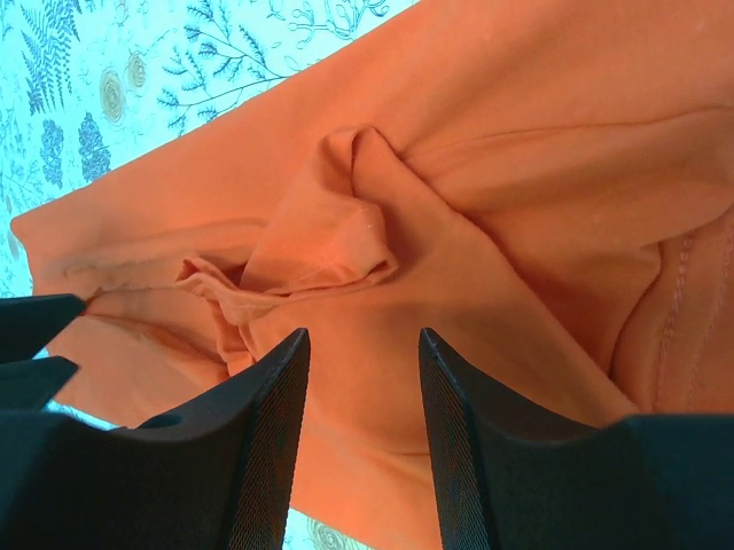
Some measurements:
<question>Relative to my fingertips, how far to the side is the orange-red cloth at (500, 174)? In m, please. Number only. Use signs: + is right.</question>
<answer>0.040</answer>
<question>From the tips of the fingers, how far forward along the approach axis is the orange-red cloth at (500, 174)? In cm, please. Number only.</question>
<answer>2.6</answer>
